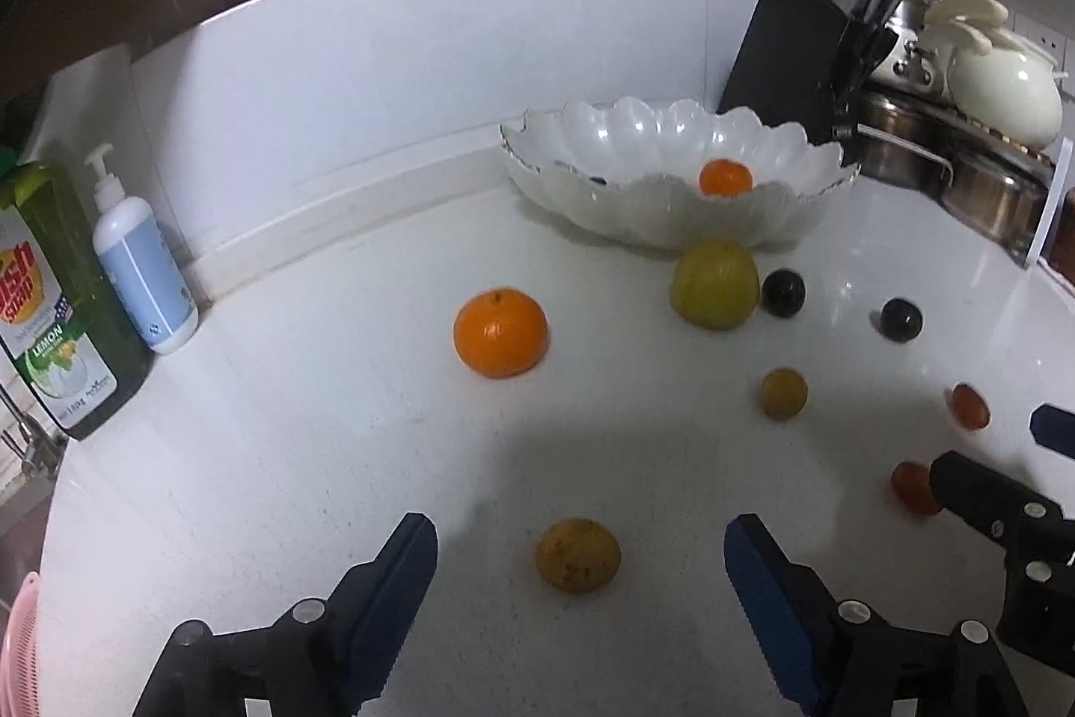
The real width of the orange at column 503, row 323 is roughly 1.7 inches.
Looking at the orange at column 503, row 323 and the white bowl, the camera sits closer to the orange.
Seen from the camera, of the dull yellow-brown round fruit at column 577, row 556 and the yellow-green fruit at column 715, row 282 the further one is the yellow-green fruit.
